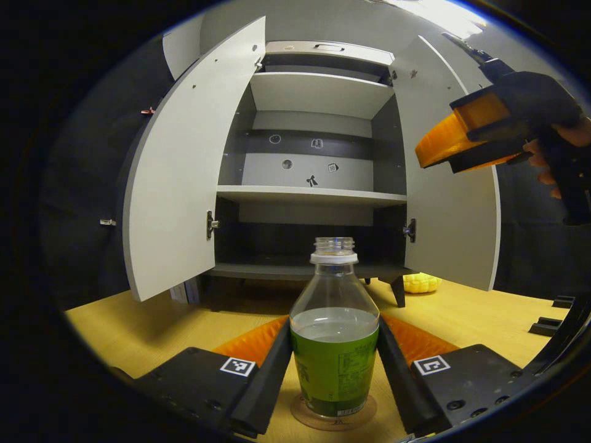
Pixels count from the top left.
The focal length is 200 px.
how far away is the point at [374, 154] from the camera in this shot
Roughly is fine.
Around 69 centimeters
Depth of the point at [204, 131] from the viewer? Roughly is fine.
Around 32 centimeters
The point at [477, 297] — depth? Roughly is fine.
Around 37 centimeters
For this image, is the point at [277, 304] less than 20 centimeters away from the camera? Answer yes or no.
No
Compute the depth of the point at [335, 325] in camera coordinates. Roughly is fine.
Around 10 centimeters
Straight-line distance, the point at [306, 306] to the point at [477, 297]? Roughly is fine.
Around 63 centimeters
